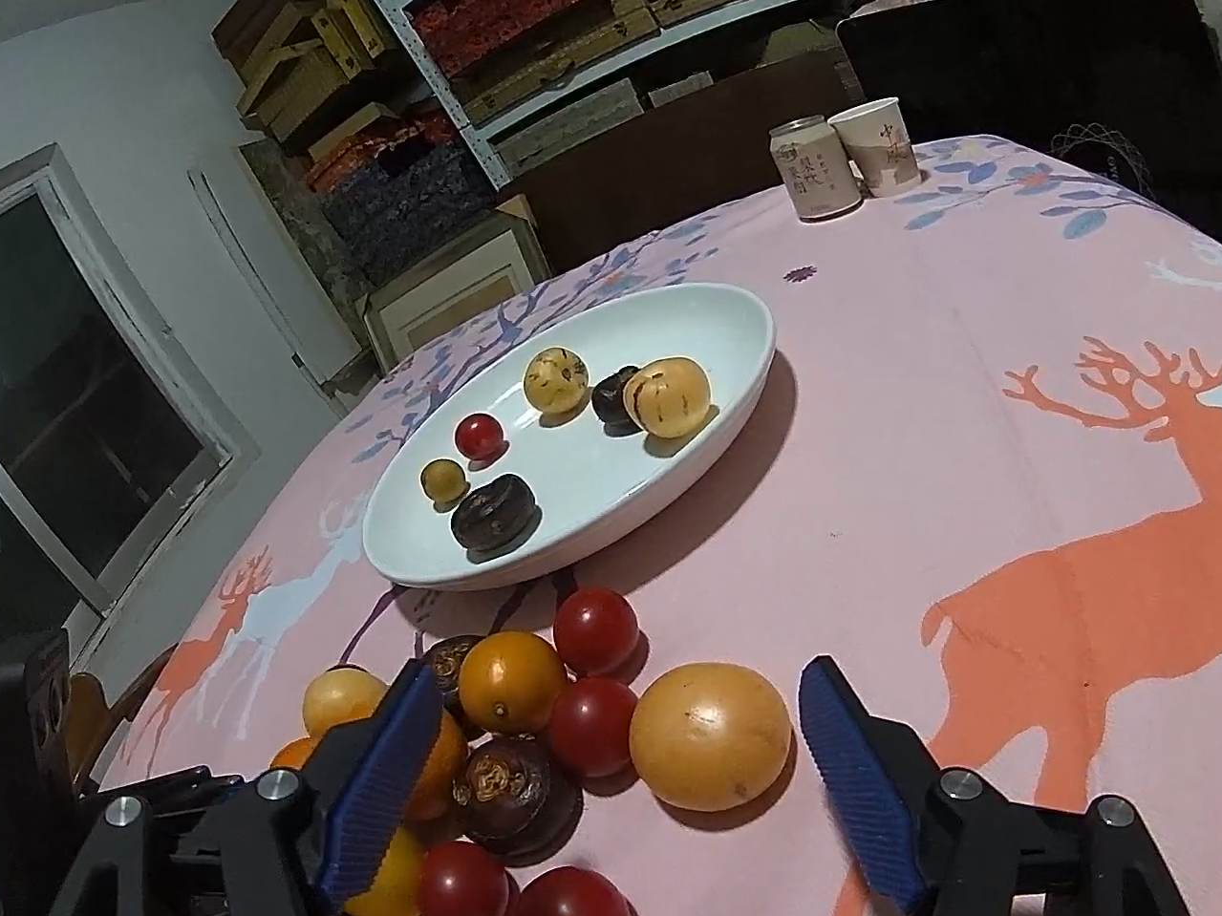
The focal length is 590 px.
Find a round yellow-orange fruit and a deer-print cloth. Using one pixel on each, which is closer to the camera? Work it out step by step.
Round yellow-orange fruit: pixel (510, 674), depth ≈ 17.9 cm
Deer-print cloth: pixel (1099, 563), depth ≈ 13.3 cm
Comparison: 13.3 < 17.9
Closer to the camera: deer-print cloth
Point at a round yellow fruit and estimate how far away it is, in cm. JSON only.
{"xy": [388, 904], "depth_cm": 14.2}
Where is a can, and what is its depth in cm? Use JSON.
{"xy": [807, 149], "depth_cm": 41.6}
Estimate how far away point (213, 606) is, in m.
0.441
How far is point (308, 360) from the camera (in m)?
1.508
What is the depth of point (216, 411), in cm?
127.6
